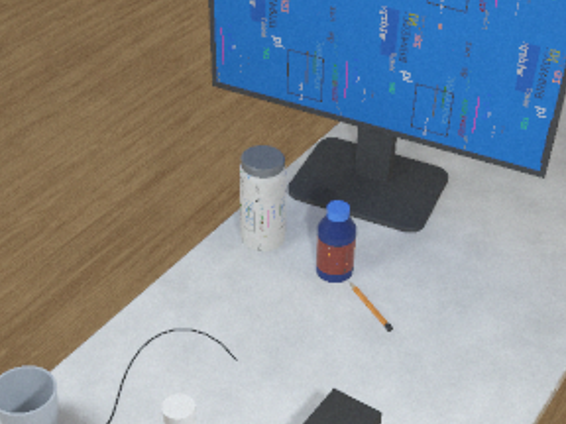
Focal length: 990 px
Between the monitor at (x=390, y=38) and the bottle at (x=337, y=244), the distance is 0.3 metres.
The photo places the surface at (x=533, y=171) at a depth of 1.4 metres.
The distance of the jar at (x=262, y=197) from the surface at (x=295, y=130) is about 1.5 metres.
